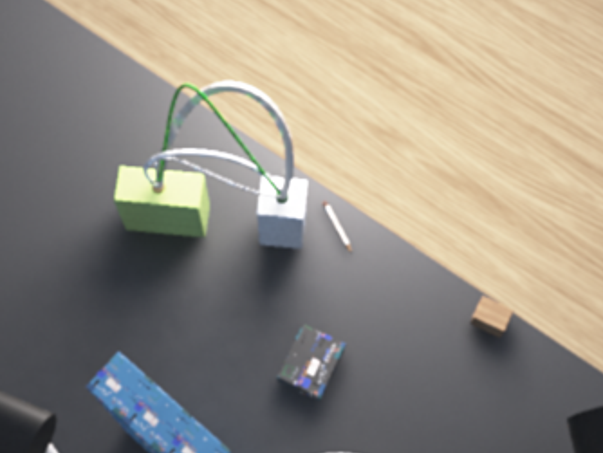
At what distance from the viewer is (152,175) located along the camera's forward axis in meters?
1.495

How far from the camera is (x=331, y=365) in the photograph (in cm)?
149.6

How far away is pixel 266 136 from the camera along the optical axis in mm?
2642

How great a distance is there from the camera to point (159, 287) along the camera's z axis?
1.564 meters

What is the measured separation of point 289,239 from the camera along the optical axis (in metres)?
1.551

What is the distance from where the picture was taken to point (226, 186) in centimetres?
162.1

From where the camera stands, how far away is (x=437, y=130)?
8.696ft

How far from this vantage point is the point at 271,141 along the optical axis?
8.651ft

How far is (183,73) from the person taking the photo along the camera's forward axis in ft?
8.864
